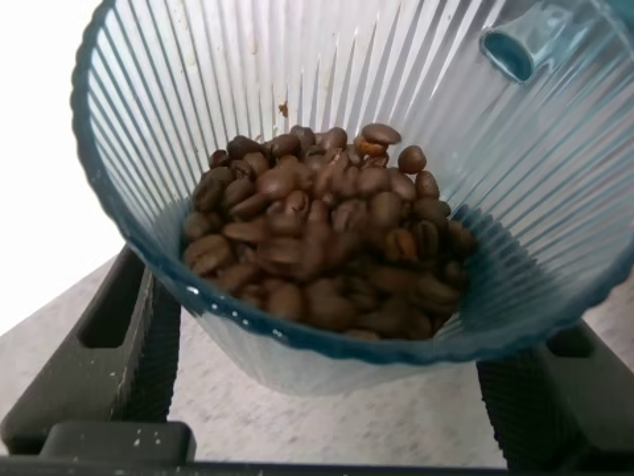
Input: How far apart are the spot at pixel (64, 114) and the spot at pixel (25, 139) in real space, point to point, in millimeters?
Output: It comes to 39mm.
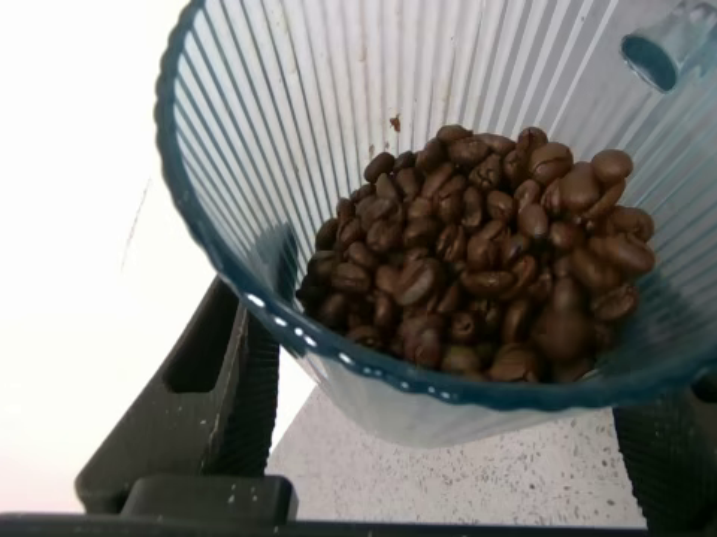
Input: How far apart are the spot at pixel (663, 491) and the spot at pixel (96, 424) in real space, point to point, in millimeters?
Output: It comes to 548mm.
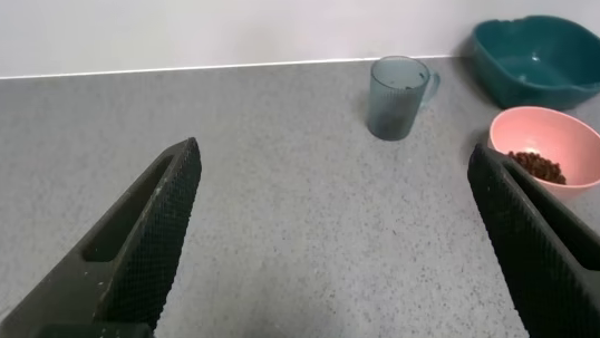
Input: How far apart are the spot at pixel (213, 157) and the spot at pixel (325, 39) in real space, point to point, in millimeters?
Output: It comes to 320mm.
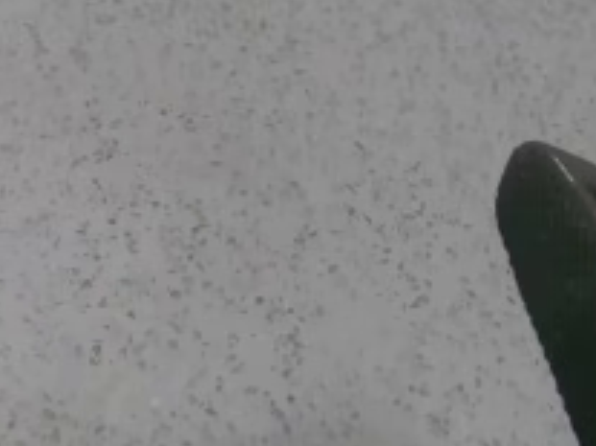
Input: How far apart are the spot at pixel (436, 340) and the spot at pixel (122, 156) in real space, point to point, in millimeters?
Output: It comes to 133mm.
